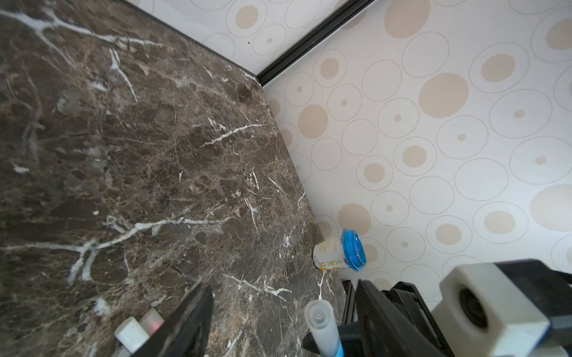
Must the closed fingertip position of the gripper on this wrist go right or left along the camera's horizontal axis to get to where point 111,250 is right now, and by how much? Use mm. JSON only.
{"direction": "left", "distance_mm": 161}

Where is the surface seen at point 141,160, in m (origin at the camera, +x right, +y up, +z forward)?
(-0.170, 0.021, 0.241)

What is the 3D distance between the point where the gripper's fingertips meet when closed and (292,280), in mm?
346

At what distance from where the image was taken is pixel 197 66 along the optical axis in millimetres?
401

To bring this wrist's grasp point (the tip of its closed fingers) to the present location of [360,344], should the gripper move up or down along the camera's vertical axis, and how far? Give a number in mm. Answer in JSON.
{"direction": "down", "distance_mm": 75}

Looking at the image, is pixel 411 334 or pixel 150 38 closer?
pixel 411 334

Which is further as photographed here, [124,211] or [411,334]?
[124,211]

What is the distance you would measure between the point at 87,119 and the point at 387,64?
66.0 cm

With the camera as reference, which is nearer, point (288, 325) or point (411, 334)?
point (411, 334)

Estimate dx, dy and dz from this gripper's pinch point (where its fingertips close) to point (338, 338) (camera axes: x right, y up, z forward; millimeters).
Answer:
(32, -37, 22)

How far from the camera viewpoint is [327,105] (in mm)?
646

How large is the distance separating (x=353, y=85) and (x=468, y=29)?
279 millimetres

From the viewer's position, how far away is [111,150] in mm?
217

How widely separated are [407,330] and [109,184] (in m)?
0.26

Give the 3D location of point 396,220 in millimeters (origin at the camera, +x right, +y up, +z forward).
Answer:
(345, -119, 610)

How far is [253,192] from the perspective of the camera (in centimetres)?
40.4

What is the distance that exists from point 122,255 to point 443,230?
71.6 cm

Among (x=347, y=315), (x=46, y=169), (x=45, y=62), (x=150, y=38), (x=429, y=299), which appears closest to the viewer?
(x=46, y=169)

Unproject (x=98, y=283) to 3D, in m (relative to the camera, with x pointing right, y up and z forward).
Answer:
(-0.159, -0.085, 0.172)

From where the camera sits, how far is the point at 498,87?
1.575ft

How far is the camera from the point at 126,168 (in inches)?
8.78

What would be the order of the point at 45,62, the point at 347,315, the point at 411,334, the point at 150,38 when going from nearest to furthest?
the point at 411,334, the point at 45,62, the point at 150,38, the point at 347,315

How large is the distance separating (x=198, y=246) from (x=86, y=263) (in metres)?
0.11

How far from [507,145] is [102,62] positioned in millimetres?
807

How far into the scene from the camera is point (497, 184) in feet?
1.66

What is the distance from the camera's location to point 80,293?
161mm

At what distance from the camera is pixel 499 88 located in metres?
0.48
